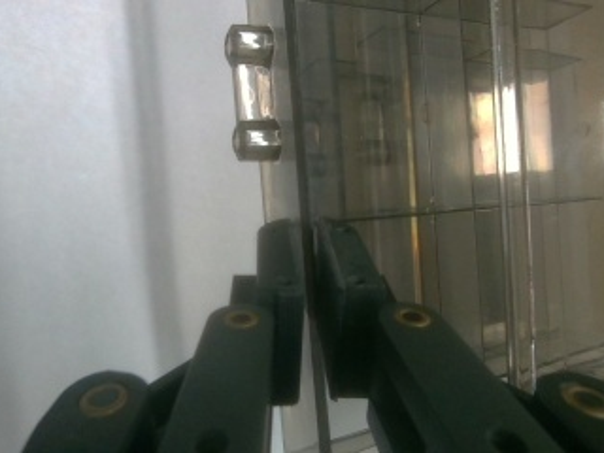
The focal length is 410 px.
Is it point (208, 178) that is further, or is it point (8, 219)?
point (208, 178)

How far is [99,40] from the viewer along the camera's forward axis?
167 mm

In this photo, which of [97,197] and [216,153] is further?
[216,153]

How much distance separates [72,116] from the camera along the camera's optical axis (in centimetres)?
16.3

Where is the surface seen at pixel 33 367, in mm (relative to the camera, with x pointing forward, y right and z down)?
(156, -108, 57)

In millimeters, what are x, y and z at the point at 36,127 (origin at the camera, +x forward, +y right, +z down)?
(157, -107, -40)

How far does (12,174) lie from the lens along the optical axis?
0.153 metres

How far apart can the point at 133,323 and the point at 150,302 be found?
0.011m

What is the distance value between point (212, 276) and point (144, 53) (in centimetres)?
10.4

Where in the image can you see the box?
[452,142]

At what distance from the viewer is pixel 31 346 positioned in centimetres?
15.5

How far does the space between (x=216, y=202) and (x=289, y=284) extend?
0.120m

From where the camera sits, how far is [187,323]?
184 mm

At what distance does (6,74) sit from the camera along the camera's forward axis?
0.152 metres

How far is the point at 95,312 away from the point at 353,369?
13.0 centimetres

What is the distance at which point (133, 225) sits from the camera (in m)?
0.173

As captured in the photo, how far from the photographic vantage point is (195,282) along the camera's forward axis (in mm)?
185
